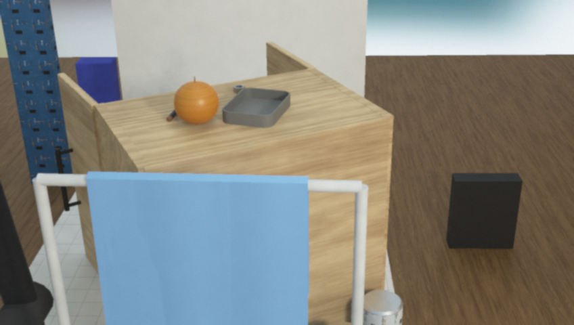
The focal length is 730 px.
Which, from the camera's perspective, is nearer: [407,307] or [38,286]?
[38,286]

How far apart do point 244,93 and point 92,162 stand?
1.073 ft

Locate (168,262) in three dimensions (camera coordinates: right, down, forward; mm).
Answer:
(-158, 133, 981)

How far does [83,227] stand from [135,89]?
952 mm

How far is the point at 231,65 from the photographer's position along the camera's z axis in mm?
2410

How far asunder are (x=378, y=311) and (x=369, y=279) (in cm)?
8.9

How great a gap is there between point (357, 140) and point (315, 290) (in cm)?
28.6

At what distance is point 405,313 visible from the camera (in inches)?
109.13

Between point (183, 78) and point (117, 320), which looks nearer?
point (117, 320)

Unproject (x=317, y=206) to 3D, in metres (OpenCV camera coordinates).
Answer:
(0.052, 0.073, 1.230)

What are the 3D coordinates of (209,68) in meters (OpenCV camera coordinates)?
(-0.255, -0.311, 2.416)

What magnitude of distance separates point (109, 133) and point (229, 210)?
361 millimetres

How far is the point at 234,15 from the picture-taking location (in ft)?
7.67

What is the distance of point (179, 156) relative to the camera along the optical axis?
3.603ft

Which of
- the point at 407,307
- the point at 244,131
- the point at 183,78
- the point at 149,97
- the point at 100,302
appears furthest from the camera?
the point at 407,307

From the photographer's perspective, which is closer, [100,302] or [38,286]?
[38,286]

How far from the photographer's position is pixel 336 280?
1315mm

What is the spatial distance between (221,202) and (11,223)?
1.351 feet

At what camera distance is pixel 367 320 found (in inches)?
50.74

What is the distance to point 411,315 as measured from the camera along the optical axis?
276.4cm

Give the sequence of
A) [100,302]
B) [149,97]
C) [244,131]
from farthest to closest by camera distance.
1. [100,302]
2. [149,97]
3. [244,131]

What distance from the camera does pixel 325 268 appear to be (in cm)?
129.2

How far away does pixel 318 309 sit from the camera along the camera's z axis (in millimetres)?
1323
